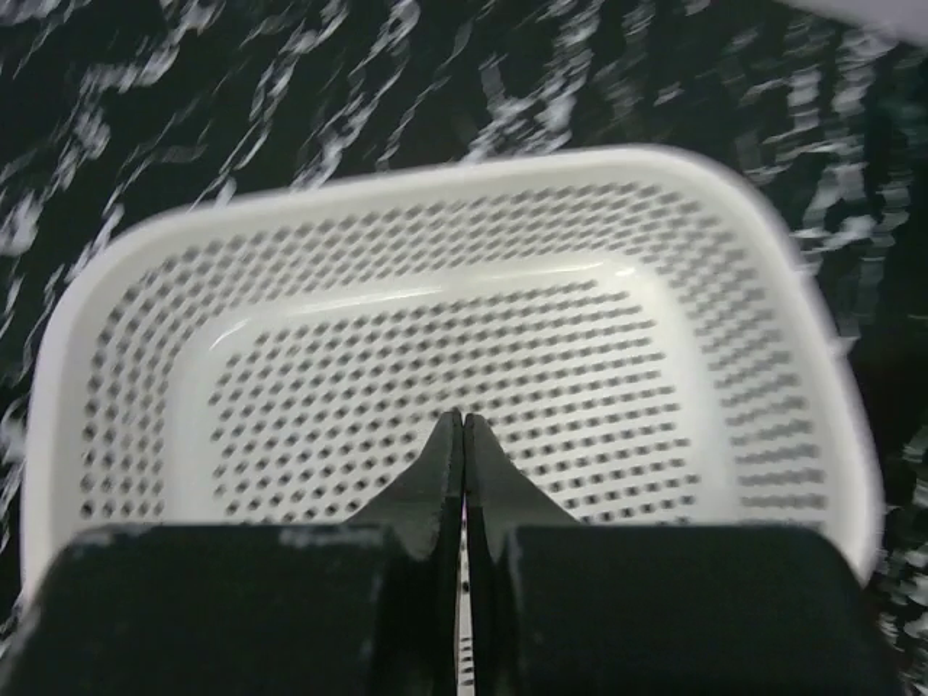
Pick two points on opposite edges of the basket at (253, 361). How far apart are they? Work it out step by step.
True span ≈ 36.4 cm
Edge pixels: (36, 376), (842, 361)
Span in pixels = sqrt((842 - 36)^2 + (376 - 361)^2) = 806 px
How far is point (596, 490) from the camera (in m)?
0.323
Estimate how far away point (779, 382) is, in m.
0.290
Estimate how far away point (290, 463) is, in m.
0.323
